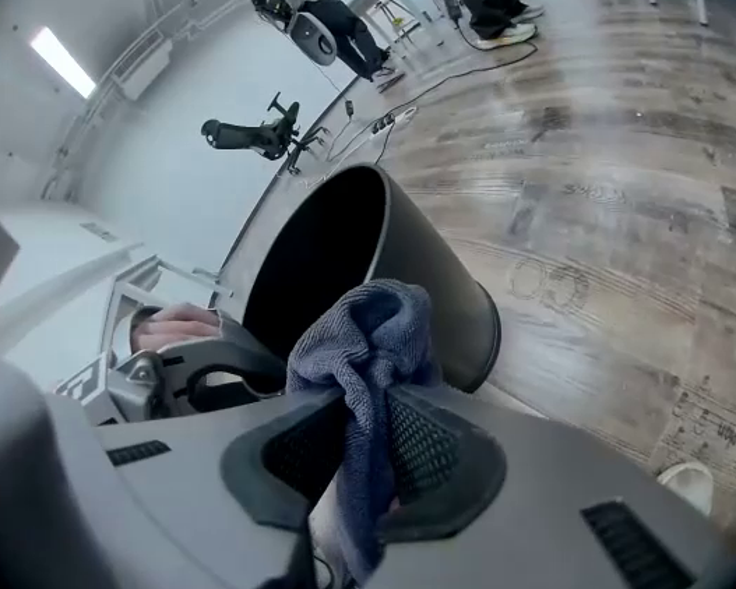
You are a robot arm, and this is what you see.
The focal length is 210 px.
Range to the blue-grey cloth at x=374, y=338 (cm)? about 10.9 centimetres
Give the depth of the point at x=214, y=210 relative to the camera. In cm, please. about 257.8 centimetres
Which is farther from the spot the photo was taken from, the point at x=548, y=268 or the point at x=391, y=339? the point at x=548, y=268
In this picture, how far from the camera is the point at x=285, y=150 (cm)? about 176.4 centimetres
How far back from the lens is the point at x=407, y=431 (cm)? about 8.5 centimetres
